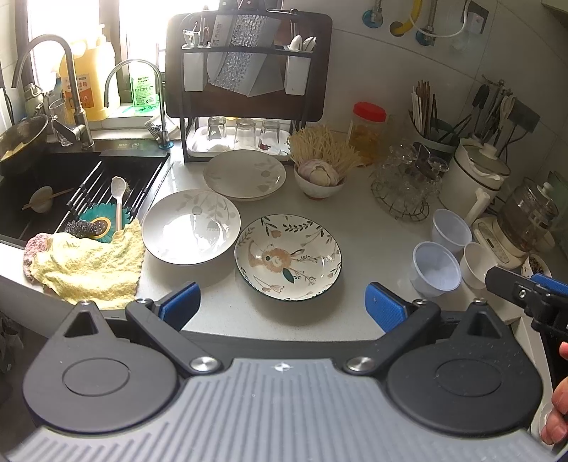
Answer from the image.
(1) distance camera point (149, 199)
(Unit: inches) Roughly is fine.
Solution: 21 in
(2) What depth would a depth sensor at the camera report for point (479, 331) in inches? Roughly is fine.
Solution: 3 in
(3) closer to camera: point (448, 231) or point (351, 320)?
Solution: point (351, 320)
